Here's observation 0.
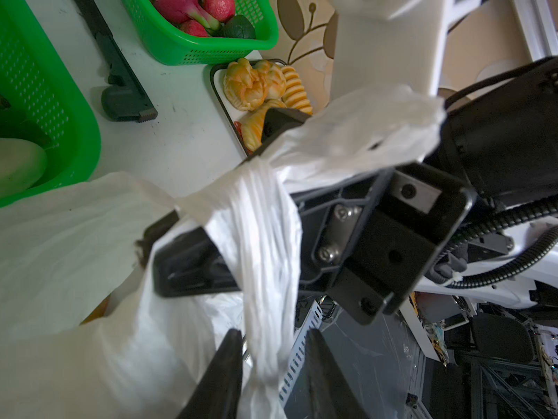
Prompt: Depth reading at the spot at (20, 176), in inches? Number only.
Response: 8.5

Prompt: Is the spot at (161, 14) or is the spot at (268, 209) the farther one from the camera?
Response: spot at (161, 14)

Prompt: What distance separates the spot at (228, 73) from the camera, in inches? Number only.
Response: 17.0

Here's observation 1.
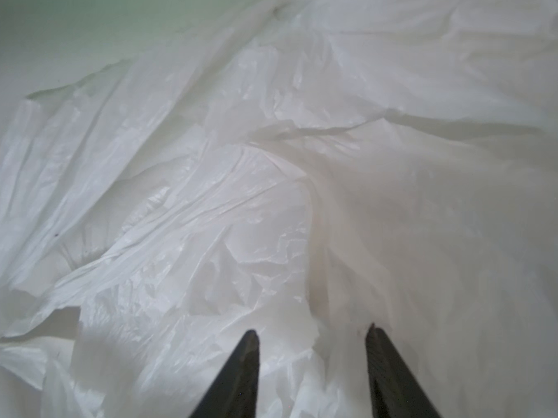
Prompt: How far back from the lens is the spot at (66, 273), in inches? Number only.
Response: 5.9

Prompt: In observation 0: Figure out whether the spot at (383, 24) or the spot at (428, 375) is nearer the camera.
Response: spot at (383, 24)

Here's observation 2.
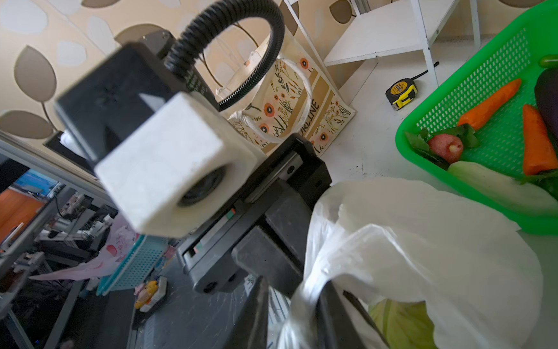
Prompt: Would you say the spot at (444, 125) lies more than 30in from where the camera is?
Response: nope

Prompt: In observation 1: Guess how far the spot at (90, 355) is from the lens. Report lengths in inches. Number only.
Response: 6.2

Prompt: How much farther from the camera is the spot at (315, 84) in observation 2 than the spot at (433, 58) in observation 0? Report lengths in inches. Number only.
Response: 19.8

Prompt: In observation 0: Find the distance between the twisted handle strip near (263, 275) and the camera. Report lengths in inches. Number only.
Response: 2.7

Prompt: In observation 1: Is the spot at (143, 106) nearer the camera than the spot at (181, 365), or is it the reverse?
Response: spot at (143, 106)

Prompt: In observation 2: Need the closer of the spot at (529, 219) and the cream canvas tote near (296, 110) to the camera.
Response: spot at (529, 219)

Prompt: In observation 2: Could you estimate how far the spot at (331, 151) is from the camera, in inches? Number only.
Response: 24.6

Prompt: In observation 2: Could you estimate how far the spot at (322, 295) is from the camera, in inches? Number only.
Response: 3.0

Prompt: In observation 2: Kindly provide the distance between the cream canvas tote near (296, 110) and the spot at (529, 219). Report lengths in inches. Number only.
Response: 17.3

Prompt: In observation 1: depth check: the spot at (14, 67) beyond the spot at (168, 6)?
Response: yep

